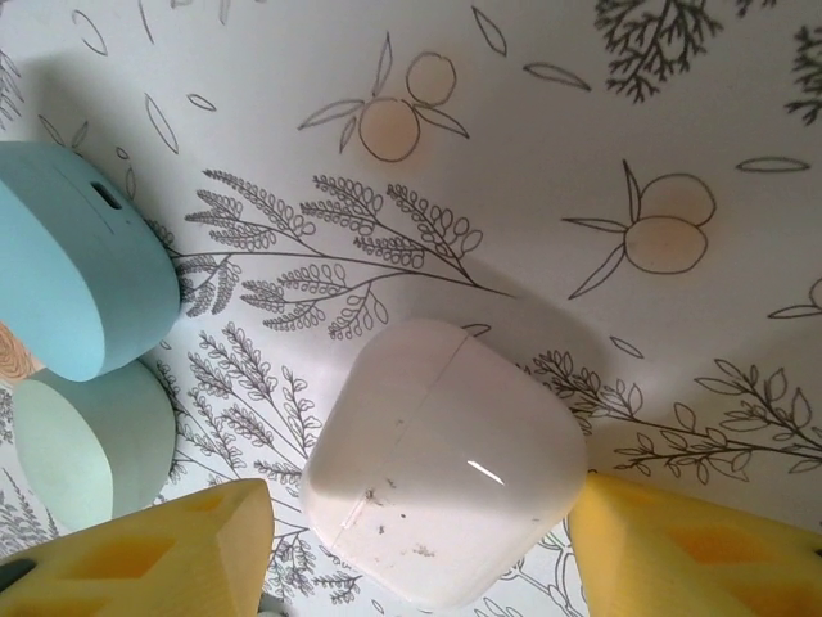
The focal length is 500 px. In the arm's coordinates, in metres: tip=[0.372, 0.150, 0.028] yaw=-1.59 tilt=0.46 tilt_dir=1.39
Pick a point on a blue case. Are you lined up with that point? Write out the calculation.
Blue case: pixel (90, 289)
Spot straight below the gripper: (421, 499)
Error right in the image: about -0.069 m
Error up in the image: about 0.036 m
Image right, in the arm's axes = (cos(yaw), sin(yaw)) = (cos(-1.59), sin(-1.59)) = (-0.019, -1.000)
Image up, in the arm's axes = (-sin(yaw), cos(yaw)) = (1.000, -0.019)
Move = error right * image right + error up * image up = -0.069 * (-0.019, -1.000) + 0.036 * (1.000, -0.019) = (0.037, 0.068) m
Target = tip + move = (0.372, 0.150) + (0.037, 0.068) = (0.409, 0.218) m
Distance to move = sqrt(0.037^2 + 0.068^2) = 0.077 m
Lined up (within 0.02 m)? 0.077 >= 0.02, so no
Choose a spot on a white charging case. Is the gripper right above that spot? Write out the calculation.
White charging case: pixel (446, 463)
Spot straight below the gripper: (421, 499)
Error right in the image: about 0.007 m
Error up in the image: about 0.013 m
Image right, in the arm's axes = (cos(yaw), sin(yaw)) = (cos(-1.59), sin(-1.59)) = (-0.019, -1.000)
Image up, in the arm's axes = (-sin(yaw), cos(yaw)) = (1.000, -0.019)
Move = error right * image right + error up * image up = 0.007 * (-0.019, -1.000) + 0.013 * (1.000, -0.019) = (0.013, -0.007) m
Target = tip + move = (0.372, 0.150) + (0.013, -0.007) = (0.385, 0.143) m
Distance to move = sqrt(0.013^2 + (-0.007)^2) = 0.015 m
Lined up (within 0.02 m)? 0.015 < 0.02, so yes
